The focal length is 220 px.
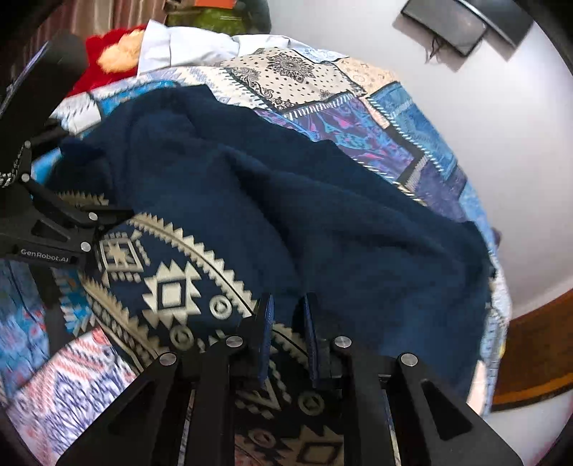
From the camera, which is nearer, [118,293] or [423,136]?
[118,293]

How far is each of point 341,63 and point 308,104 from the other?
0.799 feet

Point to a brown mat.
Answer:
[537,358]

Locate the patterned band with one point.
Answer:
(168, 290)

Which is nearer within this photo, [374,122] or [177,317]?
[177,317]

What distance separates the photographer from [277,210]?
0.465 feet

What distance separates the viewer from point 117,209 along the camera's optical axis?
0.402 ft

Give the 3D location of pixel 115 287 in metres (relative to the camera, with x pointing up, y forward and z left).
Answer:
(-0.027, 0.097, 0.101)

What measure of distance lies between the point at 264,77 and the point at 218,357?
16.41 inches

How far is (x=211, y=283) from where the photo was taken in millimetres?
116

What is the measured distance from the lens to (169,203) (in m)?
0.138

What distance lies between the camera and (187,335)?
9.8 centimetres

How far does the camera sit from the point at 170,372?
0.186 ft

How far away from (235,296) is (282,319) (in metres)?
0.028

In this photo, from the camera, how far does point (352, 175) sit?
0.562 feet

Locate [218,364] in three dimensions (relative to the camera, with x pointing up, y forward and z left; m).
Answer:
(-0.041, 0.063, 0.024)

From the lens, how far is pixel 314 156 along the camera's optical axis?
177 mm

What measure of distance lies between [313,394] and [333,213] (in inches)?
4.15

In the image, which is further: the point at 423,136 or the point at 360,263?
the point at 423,136
